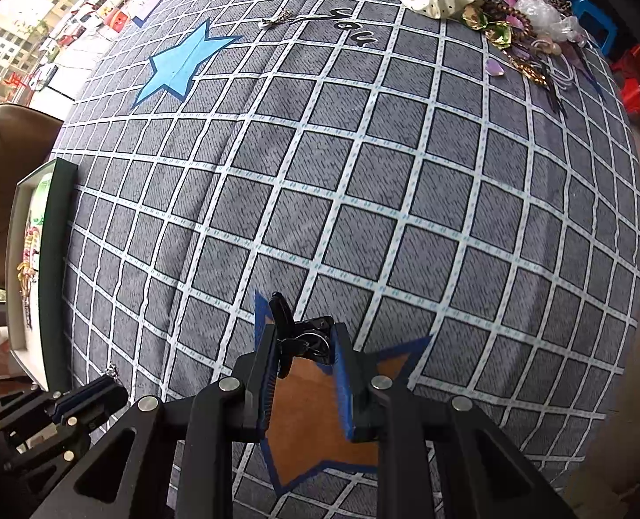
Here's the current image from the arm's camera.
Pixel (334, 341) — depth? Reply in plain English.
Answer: Measured from the camera, pixel (334, 341) is 110mm away.
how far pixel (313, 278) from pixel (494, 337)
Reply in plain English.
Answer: The actual distance between pixel (313, 278) and pixel (494, 337) is close to 119mm.
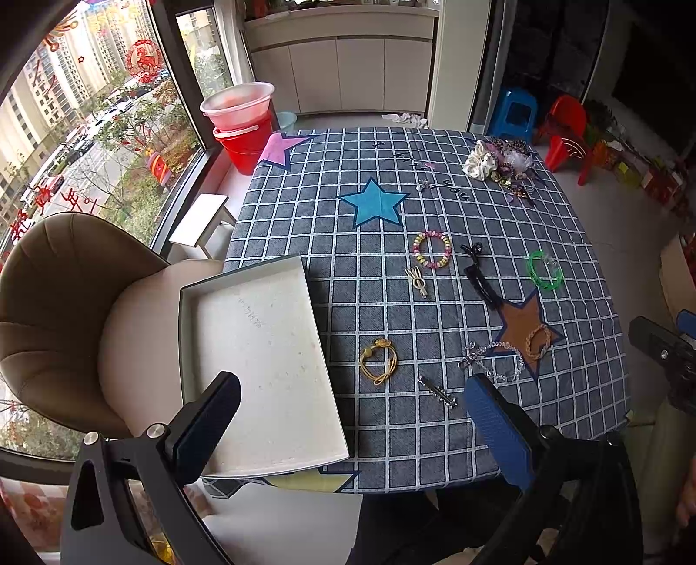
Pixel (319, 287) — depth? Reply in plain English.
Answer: Measured from the camera, pixel (319, 287) is 403mm away.
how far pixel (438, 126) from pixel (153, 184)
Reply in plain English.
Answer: The actual distance between pixel (438, 126) and pixel (153, 184) is close to 1709mm.
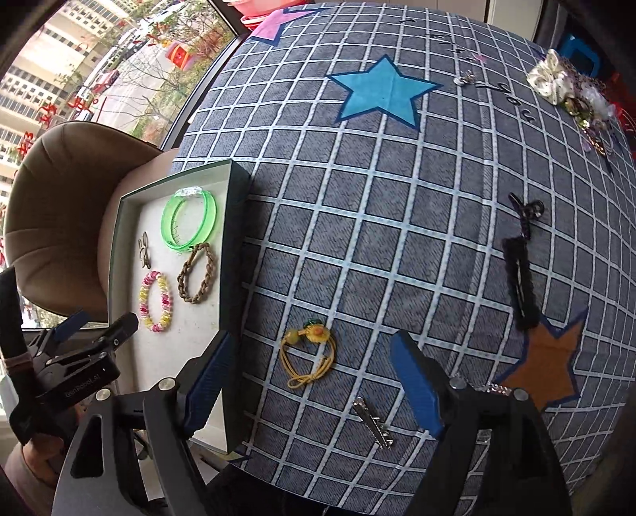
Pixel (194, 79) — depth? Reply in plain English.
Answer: Measured from the camera, pixel (194, 79) is 816mm away.
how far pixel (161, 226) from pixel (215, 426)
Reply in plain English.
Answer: The actual distance between pixel (161, 226) and pixel (215, 426) is close to 239mm.
